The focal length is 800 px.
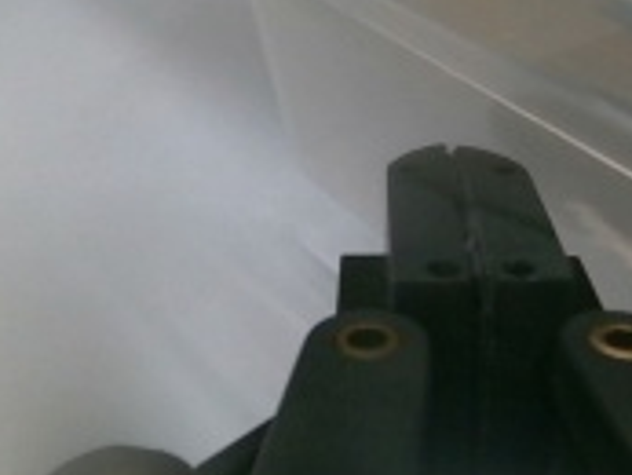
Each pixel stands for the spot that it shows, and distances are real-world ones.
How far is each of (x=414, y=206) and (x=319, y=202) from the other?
4.15 inches

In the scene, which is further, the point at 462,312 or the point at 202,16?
the point at 202,16

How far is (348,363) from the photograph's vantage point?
69 millimetres

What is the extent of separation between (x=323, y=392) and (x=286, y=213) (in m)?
0.13

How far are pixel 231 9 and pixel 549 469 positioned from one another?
22.6cm

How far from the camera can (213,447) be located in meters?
0.16

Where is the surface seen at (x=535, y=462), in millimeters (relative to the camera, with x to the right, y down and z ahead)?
(22, 22, 78)

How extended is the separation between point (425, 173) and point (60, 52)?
0.651ft

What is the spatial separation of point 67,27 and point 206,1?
49mm

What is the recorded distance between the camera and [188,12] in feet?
0.90

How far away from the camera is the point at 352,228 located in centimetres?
19.1

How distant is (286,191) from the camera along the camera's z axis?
204 millimetres

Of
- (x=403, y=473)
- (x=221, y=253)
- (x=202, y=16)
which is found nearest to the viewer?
(x=403, y=473)

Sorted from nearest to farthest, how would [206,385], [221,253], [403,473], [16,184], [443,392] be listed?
[403,473] → [443,392] → [206,385] → [221,253] → [16,184]

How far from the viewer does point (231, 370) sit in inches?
6.69

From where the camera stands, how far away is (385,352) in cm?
7.1

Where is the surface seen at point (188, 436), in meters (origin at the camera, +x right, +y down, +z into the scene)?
(-0.024, 0.038, 0.161)

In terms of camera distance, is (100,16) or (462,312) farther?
(100,16)

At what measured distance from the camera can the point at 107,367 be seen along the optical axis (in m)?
0.18

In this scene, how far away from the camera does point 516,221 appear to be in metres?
0.09

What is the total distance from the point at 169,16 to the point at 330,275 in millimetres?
136

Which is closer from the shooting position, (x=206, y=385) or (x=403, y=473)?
(x=403, y=473)

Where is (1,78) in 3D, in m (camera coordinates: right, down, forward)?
(-0.101, -0.052, 0.261)
